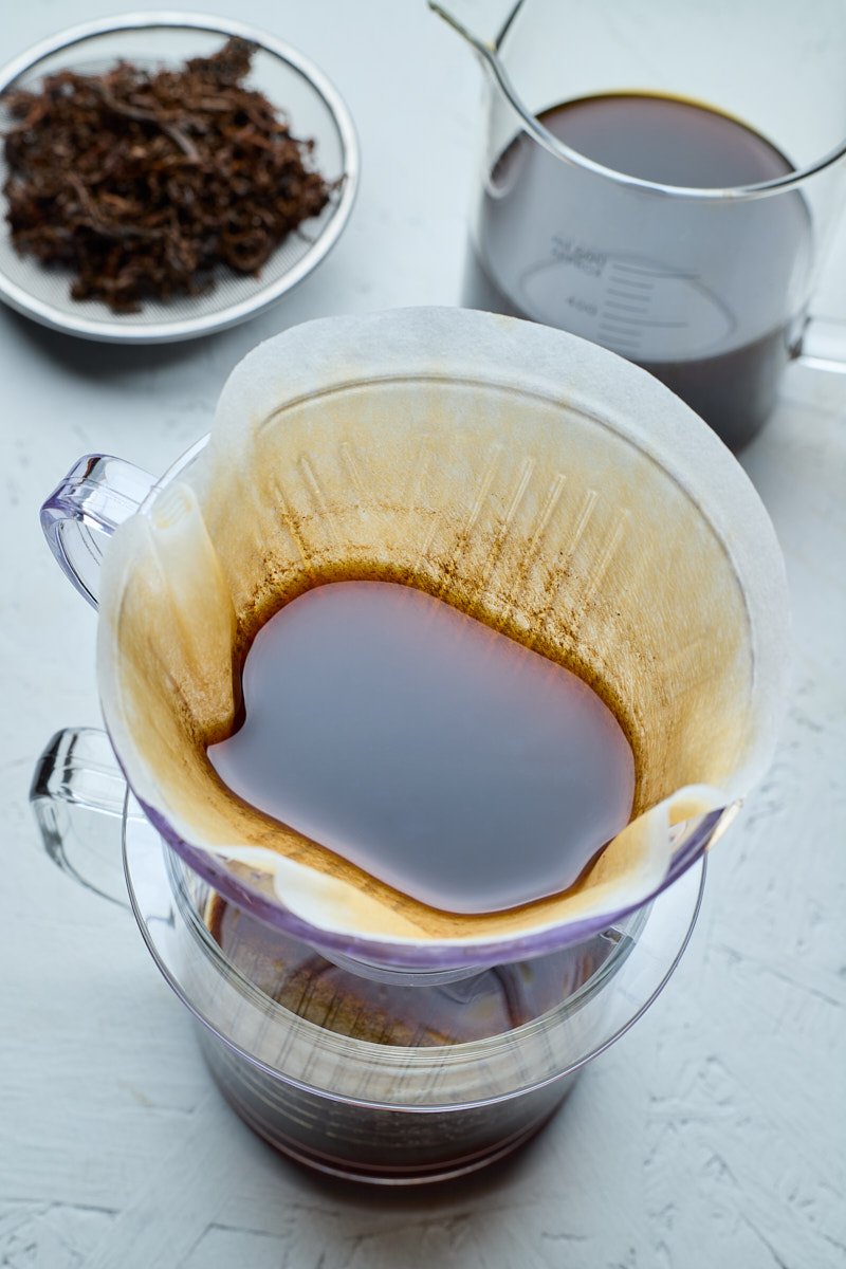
the paper coffee filter @ (x=473, y=532)_width (inches) ... 5.5
3D distance between the glass pitcher @ (x=355, y=1028) and the coffee filter rim @ (x=565, y=388) (inches) ... 5.6
range to the coffee filter rim @ (x=565, y=388) (inches) ... 17.6
the paper coffee filter @ (x=473, y=532) / the glass rim @ (x=406, y=1053) distance (inches) ... 4.5
